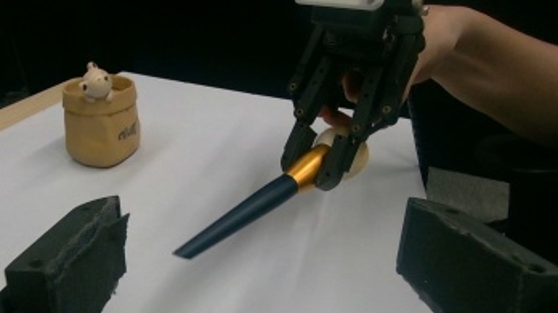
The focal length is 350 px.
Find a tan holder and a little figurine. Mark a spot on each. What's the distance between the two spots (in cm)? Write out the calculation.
Tan holder: pixel (101, 124), depth ≈ 35.0 cm
Little figurine: pixel (97, 82), depth ≈ 32.3 cm
Difference across the image ≈ 3.4 cm
Depth difference = 35.0 - 32.3 = 2.7 cm
Distance = sqrt(difference across the image^2 + depth difference^2) = sqrt(3.4^2 + 2.7^2) = 4.3 cm
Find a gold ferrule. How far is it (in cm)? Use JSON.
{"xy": [302, 170], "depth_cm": 24.3}
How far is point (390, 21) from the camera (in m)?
0.221
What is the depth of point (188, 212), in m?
0.326
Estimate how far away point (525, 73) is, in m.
0.311
